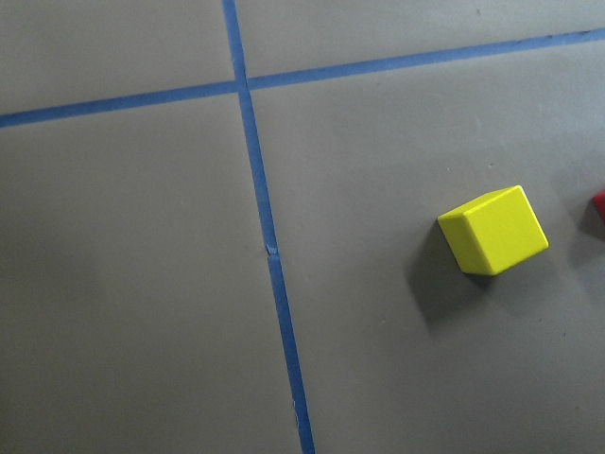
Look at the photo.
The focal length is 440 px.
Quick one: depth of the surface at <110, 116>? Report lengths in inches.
Approximately 13.3 in.
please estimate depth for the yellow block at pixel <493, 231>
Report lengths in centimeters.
About 30.9 cm.
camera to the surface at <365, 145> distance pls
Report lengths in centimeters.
35.5 cm, roughly.
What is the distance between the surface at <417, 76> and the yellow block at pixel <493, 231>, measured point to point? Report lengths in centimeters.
Close to 14.4 cm.
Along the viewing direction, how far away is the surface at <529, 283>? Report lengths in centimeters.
Around 36.0 cm.
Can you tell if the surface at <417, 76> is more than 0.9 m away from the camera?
no
